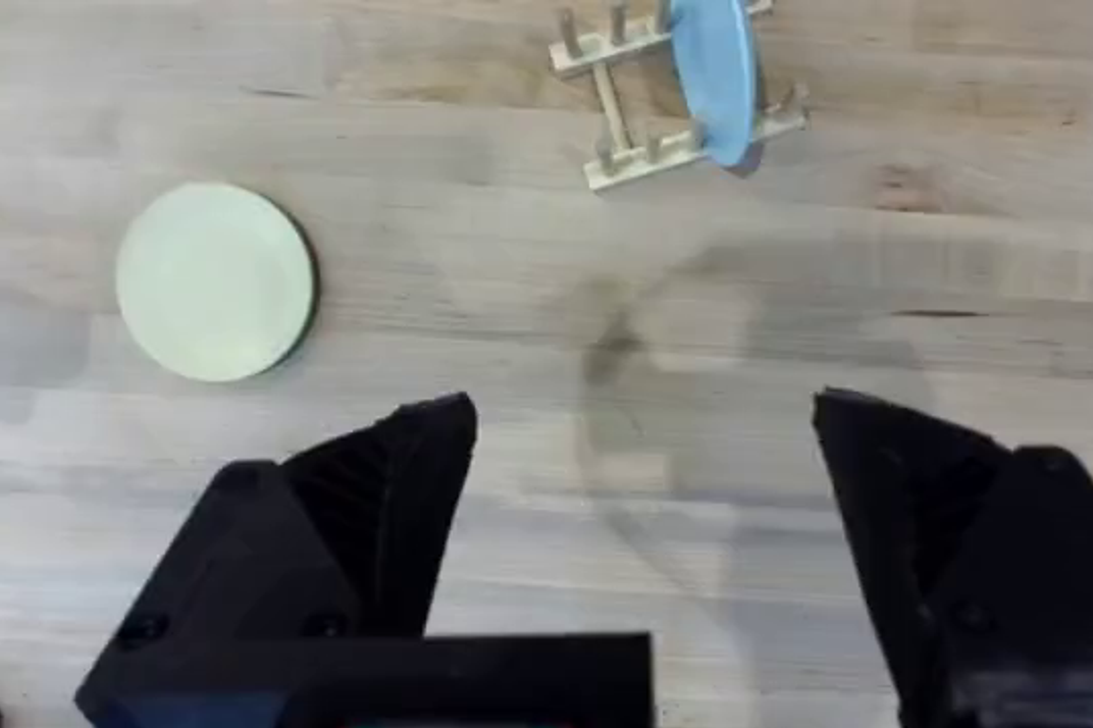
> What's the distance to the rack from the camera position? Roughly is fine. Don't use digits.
four hundred seventeen millimetres
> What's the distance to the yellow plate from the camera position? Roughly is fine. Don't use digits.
four hundred forty millimetres
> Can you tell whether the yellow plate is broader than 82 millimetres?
yes
